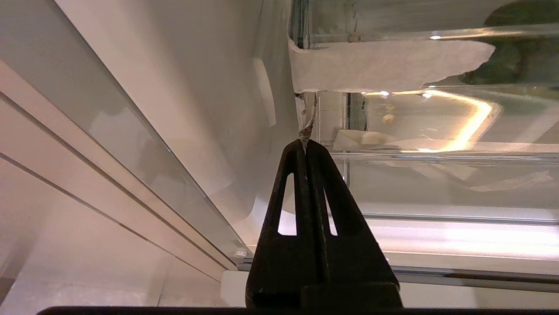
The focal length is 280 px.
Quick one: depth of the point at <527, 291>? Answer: about 0.210 m
